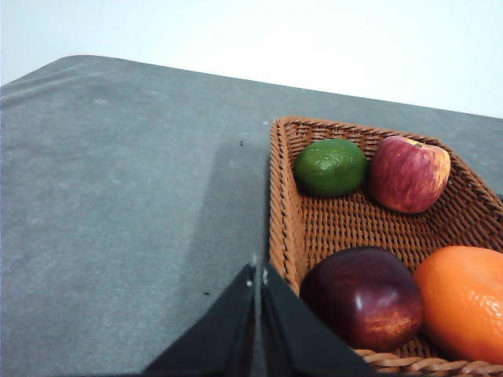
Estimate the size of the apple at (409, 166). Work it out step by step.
True size ≈ 6.7 cm
Endpoints: (398, 210), (417, 141)
Size in the image = √((417 - 398)² + (210 - 141)²) = 72 px
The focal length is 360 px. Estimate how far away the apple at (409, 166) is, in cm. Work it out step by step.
Depth = focal length × true size / size in the image = 360 × 6.7 / 72 = 33.5 cm
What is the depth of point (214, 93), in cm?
62.7
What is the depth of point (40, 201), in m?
0.315
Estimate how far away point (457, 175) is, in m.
0.353
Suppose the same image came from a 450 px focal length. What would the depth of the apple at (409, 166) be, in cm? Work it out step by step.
Depth = focal length × true size / size in the image = 450 × 6.7 / 72 = 41.9 cm
